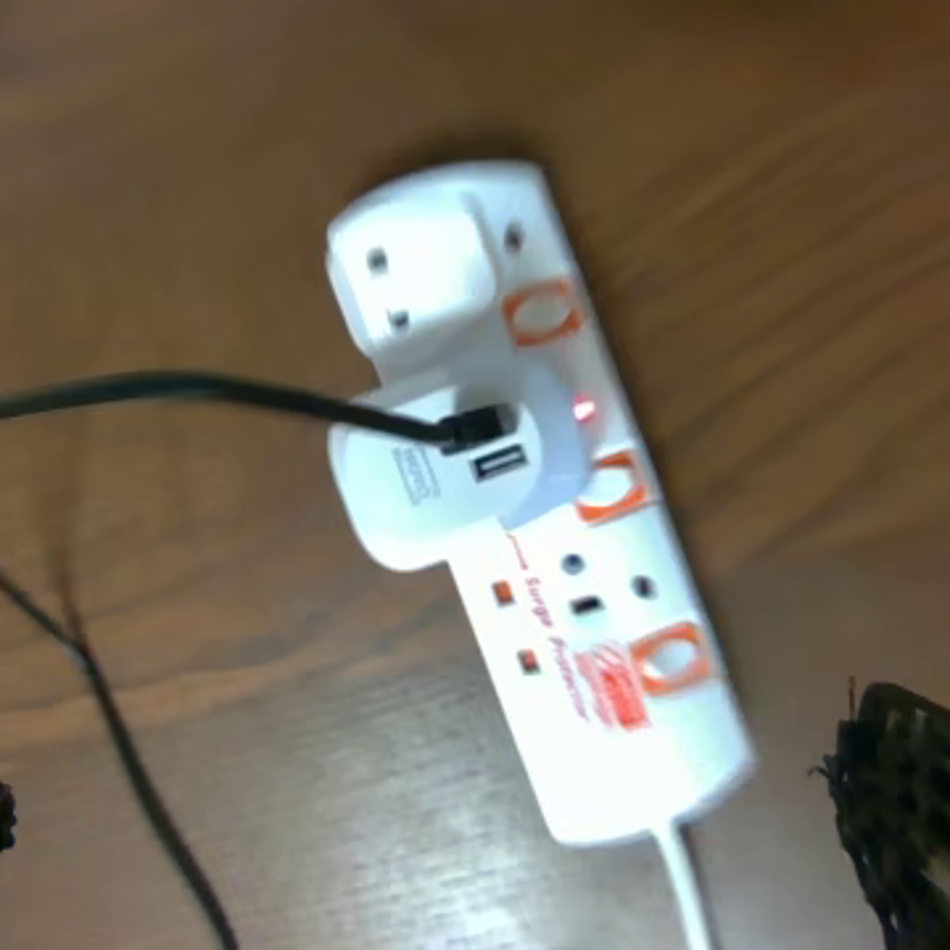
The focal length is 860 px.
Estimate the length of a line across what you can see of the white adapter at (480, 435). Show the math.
Real span ≈ 21.5 cm
Edge pixels: (385, 185), (633, 839)
Span in the image = √((633 − 385)² + (839 − 185)²) = 699 px
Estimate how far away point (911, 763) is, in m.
0.083
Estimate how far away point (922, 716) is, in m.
0.081
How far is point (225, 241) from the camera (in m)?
0.299
